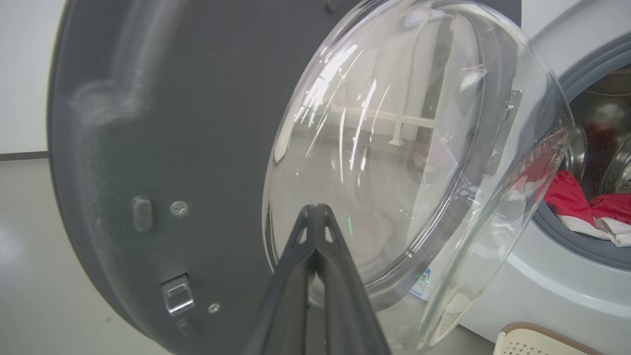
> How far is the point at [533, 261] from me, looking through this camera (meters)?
Its depth is about 0.418m.
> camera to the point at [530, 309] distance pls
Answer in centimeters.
That's 43.3cm.
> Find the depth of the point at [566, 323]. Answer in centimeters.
The depth is 40.0cm.
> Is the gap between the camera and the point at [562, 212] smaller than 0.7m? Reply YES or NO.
YES.
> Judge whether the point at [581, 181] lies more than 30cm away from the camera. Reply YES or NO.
YES.
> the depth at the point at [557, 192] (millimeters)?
Its depth is about 413mm.
